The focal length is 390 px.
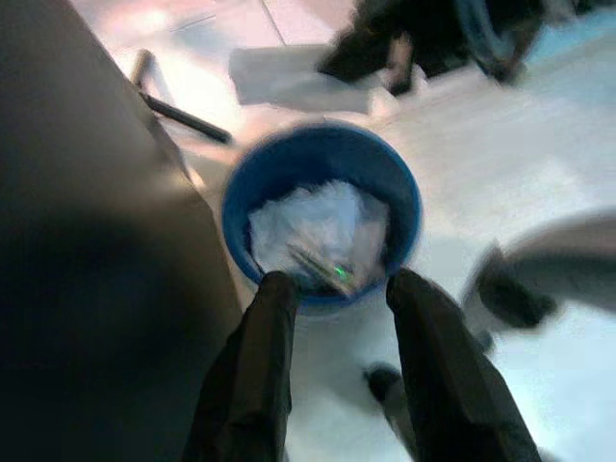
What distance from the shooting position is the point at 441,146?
0.871 m

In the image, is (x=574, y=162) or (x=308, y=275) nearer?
(x=308, y=275)

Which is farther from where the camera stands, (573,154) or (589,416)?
(573,154)

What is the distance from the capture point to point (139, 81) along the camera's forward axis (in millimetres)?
939

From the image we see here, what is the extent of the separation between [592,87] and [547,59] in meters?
0.132

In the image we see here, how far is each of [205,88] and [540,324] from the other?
86.9 cm

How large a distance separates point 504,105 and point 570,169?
0.200 meters

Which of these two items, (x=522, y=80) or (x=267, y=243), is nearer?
(x=267, y=243)

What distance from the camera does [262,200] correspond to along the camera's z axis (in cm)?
68.9

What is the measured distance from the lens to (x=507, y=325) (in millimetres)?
419

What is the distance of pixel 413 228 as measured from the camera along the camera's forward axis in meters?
0.581

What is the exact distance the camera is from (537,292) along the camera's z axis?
36.0 cm

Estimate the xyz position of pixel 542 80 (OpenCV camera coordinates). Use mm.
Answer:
(528, -339, 903)

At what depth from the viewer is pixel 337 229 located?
2.254 ft

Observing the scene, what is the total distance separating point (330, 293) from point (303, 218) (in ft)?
0.447

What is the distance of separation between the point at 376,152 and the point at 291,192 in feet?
0.635

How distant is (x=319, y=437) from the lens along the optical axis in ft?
2.243

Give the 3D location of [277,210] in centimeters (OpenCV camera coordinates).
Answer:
(-6.1, -3.0, 68.1)

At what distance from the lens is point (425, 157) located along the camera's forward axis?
2.839ft

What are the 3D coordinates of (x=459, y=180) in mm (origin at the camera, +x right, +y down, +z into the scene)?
(314, -101, 842)

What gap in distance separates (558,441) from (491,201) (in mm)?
448
